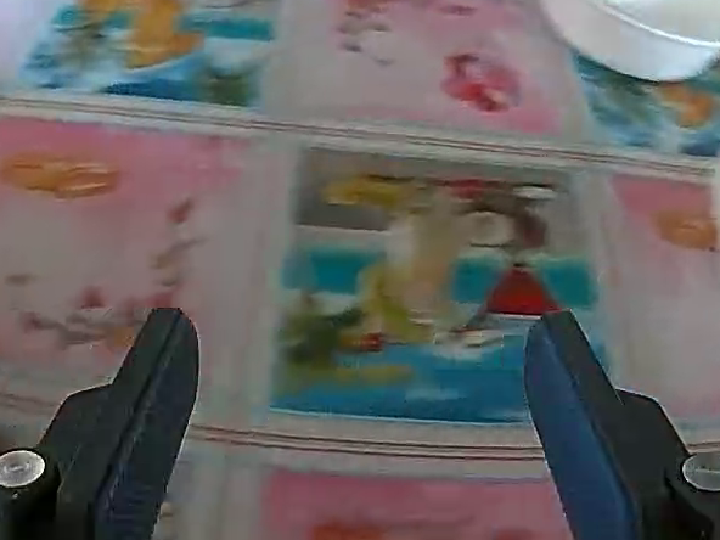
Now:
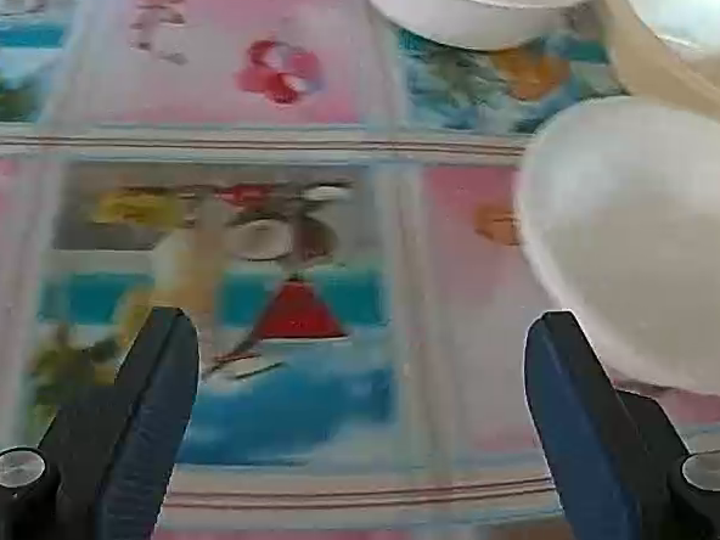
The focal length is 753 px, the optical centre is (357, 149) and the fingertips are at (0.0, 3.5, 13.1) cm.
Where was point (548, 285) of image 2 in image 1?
out of view
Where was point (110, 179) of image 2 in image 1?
[339, 165]
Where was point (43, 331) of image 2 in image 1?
[289, 298]
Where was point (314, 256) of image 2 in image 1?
[531, 246]
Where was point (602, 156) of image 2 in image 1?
out of view
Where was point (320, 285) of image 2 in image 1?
[538, 271]
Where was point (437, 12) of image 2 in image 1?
[622, 43]
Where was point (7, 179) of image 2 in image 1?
[237, 157]
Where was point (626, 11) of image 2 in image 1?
out of view
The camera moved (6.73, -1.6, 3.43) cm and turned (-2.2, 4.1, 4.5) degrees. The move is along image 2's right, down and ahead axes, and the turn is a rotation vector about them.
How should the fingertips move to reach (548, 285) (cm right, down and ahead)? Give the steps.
Match in image 1: out of view, so can't triangulate
Estimated depth ~ 22.3 cm
Right of the camera ~ 5.8 cm
Down from the camera ~ 4.2 cm
Offset = (right, down, depth) - fingertips = (5.8, 4.2, 22.3) - (0.0, 3.5, 13.1) = (5.8, 0.7, 9.2) cm
Would closing now pinch that exact spot? no
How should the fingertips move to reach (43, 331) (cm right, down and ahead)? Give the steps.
Match in image 1: (289, 298)
Lens distortion: too large to triangulate
Estimated depth ~ 23.6 cm
Right of the camera ~ -10.8 cm
Down from the camera ~ 6.2 cm
Offset = (right, down, depth) - fingertips = (-10.8, 6.2, 23.6) - (0.0, 3.5, 13.1) = (-10.8, 2.7, 10.5) cm
Would closing now pinch that exact spot? no
